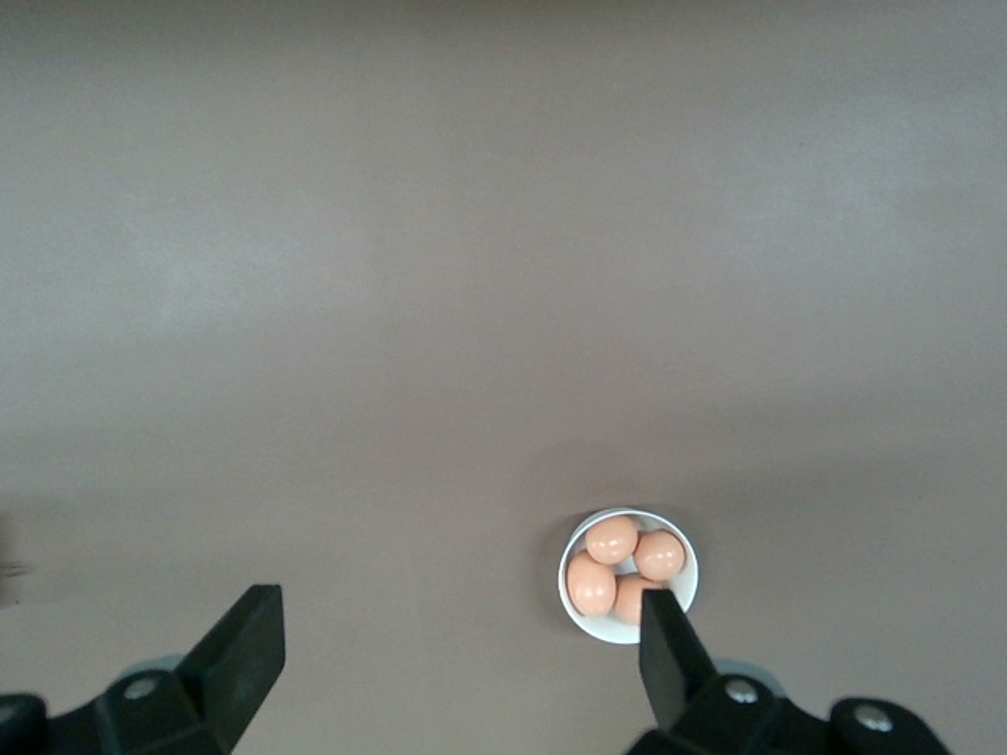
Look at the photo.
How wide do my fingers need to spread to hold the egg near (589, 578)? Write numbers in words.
Four centimetres.
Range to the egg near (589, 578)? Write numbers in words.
Fifty-one centimetres.
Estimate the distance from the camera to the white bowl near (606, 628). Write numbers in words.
Fifty-two centimetres.
